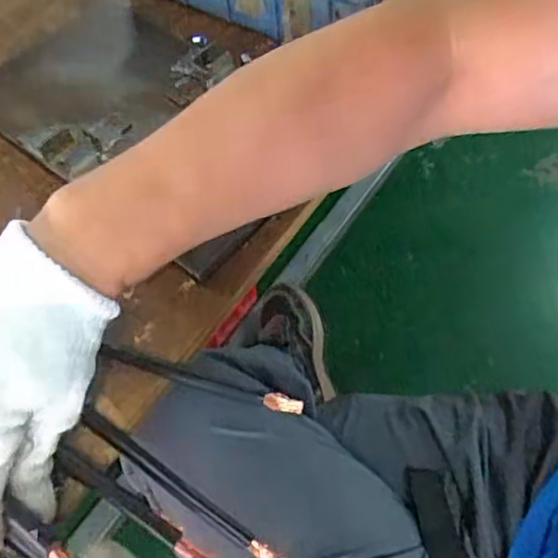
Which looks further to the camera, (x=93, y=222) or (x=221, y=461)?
(x=221, y=461)

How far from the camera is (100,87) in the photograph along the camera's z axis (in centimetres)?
52.5

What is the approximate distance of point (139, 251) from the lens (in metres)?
0.32

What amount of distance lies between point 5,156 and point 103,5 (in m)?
0.21

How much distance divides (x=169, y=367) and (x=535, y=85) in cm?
27.8

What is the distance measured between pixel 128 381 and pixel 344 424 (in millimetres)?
244

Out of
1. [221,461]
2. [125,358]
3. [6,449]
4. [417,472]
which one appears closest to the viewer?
[6,449]

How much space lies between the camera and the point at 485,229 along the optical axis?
1.37 meters

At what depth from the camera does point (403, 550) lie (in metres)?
0.47

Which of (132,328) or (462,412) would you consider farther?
(462,412)

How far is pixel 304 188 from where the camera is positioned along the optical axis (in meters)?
0.36

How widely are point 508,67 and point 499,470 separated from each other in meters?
0.32

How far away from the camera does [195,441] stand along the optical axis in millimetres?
471

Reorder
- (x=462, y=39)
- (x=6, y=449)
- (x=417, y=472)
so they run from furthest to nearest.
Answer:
(x=417, y=472) → (x=462, y=39) → (x=6, y=449)

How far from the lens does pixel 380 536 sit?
0.47 m

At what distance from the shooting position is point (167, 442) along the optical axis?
0.46m

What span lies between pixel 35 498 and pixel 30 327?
0.318 feet

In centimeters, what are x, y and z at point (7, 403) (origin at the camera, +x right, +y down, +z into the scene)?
(-12.4, 5.6, 29.5)

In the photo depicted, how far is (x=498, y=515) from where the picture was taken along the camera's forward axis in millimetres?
488

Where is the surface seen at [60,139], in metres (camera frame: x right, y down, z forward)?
(-0.174, -0.111, 0.485)

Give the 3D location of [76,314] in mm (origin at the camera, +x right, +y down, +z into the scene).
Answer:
(-99, 16, 309)

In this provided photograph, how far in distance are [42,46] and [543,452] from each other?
55.5 centimetres

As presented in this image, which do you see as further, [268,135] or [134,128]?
[134,128]
